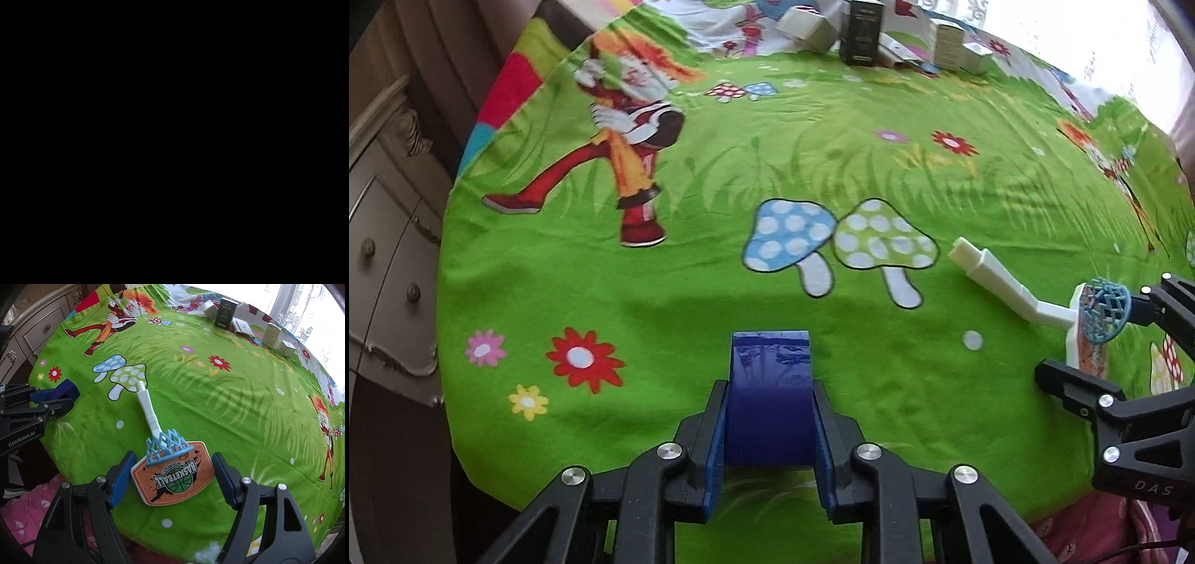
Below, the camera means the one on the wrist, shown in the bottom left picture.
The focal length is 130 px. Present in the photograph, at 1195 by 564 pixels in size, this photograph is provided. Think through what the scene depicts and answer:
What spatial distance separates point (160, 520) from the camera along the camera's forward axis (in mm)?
96

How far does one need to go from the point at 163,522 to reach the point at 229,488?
0.072 m

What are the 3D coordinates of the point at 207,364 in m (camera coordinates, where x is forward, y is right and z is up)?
(0.188, 0.050, 0.083)

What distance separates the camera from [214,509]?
0.102 m

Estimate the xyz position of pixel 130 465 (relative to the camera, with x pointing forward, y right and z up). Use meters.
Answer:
(0.099, -0.036, -0.039)

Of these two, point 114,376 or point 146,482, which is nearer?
point 146,482

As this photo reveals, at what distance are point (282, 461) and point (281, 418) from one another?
2.66 inches

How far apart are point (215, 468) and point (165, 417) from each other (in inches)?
2.88

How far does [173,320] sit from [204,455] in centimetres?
31.4

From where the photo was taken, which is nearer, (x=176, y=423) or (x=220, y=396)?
(x=176, y=423)

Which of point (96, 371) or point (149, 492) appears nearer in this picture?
point (149, 492)

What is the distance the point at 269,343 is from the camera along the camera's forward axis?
24.7cm

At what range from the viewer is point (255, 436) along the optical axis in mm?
139

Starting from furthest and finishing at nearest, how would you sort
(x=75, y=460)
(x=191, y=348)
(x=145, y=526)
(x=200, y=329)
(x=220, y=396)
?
(x=200, y=329)
(x=191, y=348)
(x=220, y=396)
(x=75, y=460)
(x=145, y=526)

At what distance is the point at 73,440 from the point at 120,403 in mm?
75

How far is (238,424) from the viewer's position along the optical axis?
145 millimetres

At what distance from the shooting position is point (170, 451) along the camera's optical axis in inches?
3.94

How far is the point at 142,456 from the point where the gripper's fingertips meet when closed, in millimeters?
33

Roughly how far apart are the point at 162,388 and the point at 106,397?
0.070 m

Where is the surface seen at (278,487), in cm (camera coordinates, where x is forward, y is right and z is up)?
(6.1, 7.1, -4.7)

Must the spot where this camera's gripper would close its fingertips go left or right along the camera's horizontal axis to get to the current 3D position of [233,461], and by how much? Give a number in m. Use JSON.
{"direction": "right", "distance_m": 0.061}

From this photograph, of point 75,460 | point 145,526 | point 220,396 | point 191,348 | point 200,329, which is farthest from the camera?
point 200,329

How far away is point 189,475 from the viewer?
100 mm

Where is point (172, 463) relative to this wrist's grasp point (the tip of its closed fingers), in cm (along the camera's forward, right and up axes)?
(-2.7, -0.3, 0.1)

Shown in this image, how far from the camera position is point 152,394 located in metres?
0.154

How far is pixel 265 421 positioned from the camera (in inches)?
5.87

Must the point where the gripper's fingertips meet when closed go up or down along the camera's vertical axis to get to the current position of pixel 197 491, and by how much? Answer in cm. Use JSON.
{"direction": "down", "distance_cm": 2.4}
